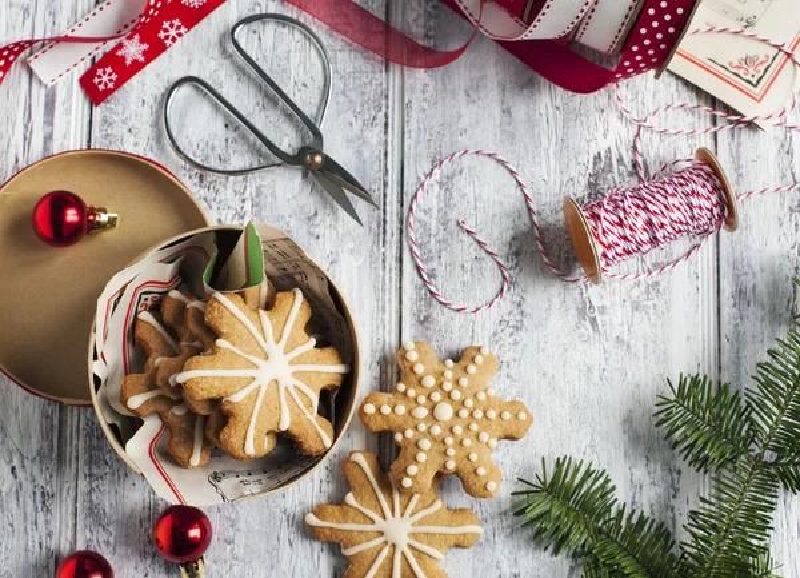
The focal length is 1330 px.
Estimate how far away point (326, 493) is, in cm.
64.9
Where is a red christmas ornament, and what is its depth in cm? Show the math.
Pixel: (68, 218)
Endpoints: (34, 218), (118, 219)
Apparent span = √((118 - 34)² + (219 - 218)²) = 84 px
Physical span ≈ 3.8 cm
Depth = focal length × physical span / apparent span = 1330 × 3.8 / 84 = 60.2 cm
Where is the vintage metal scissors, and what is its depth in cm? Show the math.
Pixel: (306, 152)
Endpoints: (183, 78), (375, 206)
Apparent span = √((375 - 183)² + (206 - 78)²) = 231 px
Physical span ≈ 11.2 cm
Depth = focal length × physical span / apparent span = 1330 × 11.2 / 231 = 64.5 cm
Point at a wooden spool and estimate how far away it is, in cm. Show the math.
Pixel: (591, 243)
Endpoints: (572, 244), (730, 183)
Apparent span = √((730 - 572)² + (244 - 183)²) = 169 px
Physical span ≈ 8.1 cm
Depth = focal length × physical span / apparent span = 1330 × 8.1 / 169 = 63.7 cm
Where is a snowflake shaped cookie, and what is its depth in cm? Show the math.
Pixel: (446, 419)
Endpoints: (398, 365), (502, 475)
Apparent span = √((502 - 398)² + (475 - 365)²) = 151 px
Physical span ≈ 7.2 cm
Depth = focal length × physical span / apparent span = 1330 × 7.2 / 151 = 63.4 cm
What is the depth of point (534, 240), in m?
0.665
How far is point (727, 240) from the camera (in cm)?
67.4
